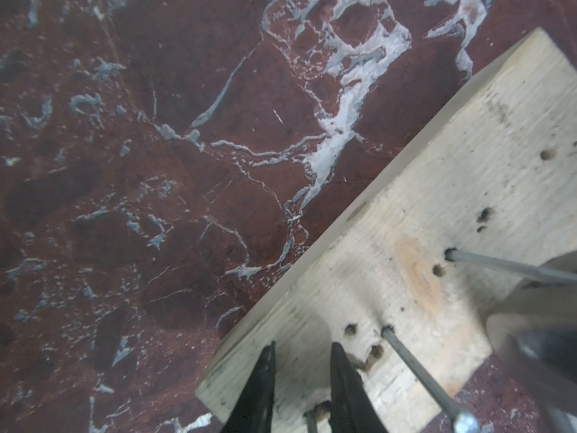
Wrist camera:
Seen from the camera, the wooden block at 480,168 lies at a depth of 96 mm.
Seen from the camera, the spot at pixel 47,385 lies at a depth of 141 mm.
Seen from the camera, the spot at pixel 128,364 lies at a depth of 140 mm.
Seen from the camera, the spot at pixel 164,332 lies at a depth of 139 mm.
